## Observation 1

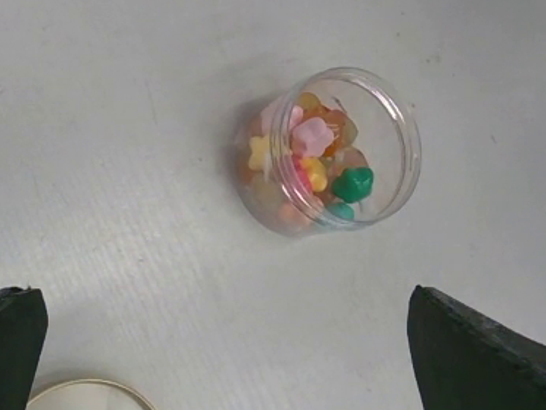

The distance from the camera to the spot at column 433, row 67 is 43.2 centimeters.
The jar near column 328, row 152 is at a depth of 33.7 centimeters.
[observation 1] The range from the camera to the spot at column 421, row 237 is 40.7 centimeters.
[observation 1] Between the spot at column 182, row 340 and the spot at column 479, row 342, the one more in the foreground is the spot at column 479, row 342.
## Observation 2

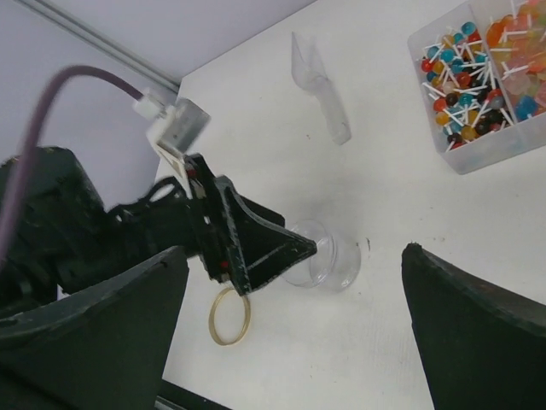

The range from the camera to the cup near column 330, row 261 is 40.7 centimeters.
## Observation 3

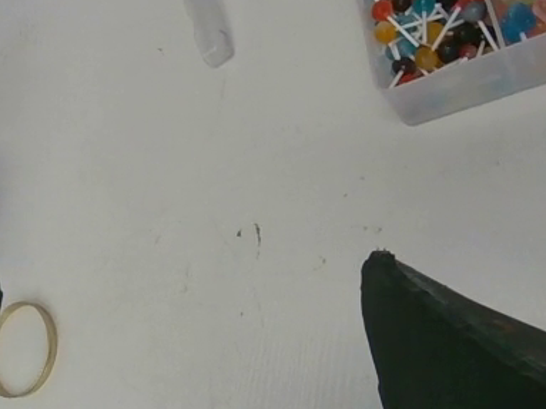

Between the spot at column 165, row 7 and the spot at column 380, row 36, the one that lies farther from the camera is the spot at column 165, row 7.
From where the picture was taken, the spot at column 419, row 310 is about 11.6 centimeters away.
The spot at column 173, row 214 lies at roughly 50.4 centimeters from the camera.
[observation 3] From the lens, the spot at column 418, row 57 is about 40.2 centimeters away.
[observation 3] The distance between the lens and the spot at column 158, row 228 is 50.8 centimeters.
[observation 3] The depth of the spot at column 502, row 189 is 38.8 centimeters.
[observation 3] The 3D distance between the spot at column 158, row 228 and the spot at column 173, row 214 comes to 1.8 centimeters.
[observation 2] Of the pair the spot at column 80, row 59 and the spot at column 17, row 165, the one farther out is the spot at column 80, row 59.
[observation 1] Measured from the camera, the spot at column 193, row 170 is 34.1 centimeters away.
